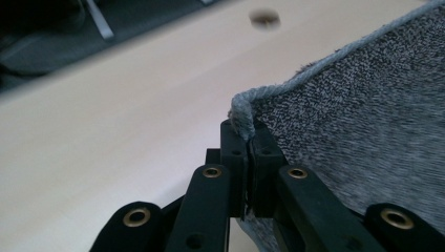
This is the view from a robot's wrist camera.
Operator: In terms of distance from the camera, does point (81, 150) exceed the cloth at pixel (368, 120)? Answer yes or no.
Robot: yes
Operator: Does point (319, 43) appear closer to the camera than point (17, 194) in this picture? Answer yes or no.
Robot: no
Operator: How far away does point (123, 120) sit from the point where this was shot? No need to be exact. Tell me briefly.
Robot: I'd say 10 inches.
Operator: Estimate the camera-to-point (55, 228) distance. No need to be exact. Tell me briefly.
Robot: It's 8 inches away.
